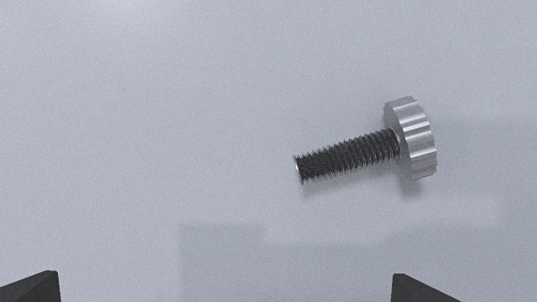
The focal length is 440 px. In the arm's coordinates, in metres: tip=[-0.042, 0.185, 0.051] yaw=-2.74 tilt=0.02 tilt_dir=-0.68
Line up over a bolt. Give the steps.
Bolt: pixel (380, 146)
Spot straight below the gripper: (245, 193)
Gap right in the image ≈ 0.048 m
Gap up in the image ≈ 0.023 m
Image right, in the arm's axes = (cos(yaw), sin(yaw)) = (cos(-2.74), sin(-2.74)) = (-0.920, -0.391)
Image up, in the arm's axes = (-sin(yaw), cos(yaw)) = (0.391, -0.920)
Move = gap right × image right + gap up × image up = 0.048 × (-0.920, -0.391) + 0.023 × (0.391, -0.920) = (-0.035, -0.040) m
Target = tip + move = (-0.042, 0.185) + (-0.035, -0.040) = (-0.077, 0.145) m
Distance to move = √((-0.035)² + (-0.040)²) = 0.053 m
Lined up already (within 0.02 m)? 0.053 ≥ 0.02, so no
